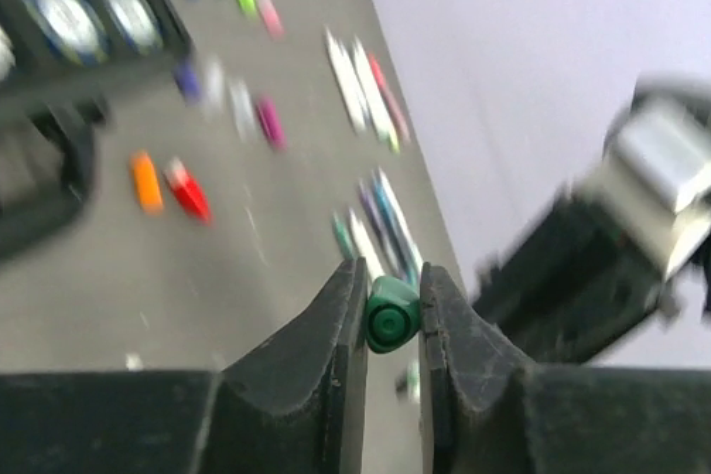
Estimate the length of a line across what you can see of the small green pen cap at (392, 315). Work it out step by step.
Real span ~ 1.5 cm
Opposite edges: (390, 277), (394, 348)
Span in pixels = sqrt((394 - 390)**2 + (348 - 277)**2) = 71 px
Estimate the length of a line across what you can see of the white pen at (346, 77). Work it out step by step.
Real span ~ 12.0 cm
Opposite edges: (330, 32), (364, 129)
Span in pixels = sqrt((364 - 330)**2 + (129 - 32)**2) = 103 px
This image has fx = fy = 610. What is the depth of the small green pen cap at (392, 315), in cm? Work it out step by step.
Distance = focal length * real span / span in pixels = 610 * 1.5 / 71 = 12.9 cm
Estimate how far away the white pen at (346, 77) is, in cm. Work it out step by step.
Distance = focal length * real span / span in pixels = 610 * 12.0 / 103 = 71.1 cm
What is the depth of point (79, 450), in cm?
3.2
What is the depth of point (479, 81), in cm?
80.4
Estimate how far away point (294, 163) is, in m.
0.544
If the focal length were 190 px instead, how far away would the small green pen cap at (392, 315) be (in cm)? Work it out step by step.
Distance = focal length * real span / span in pixels = 190 * 1.5 / 71 = 4.0 cm
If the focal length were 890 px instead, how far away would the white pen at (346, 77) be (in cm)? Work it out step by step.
Distance = focal length * real span / span in pixels = 890 * 12.0 / 103 = 103.7 cm
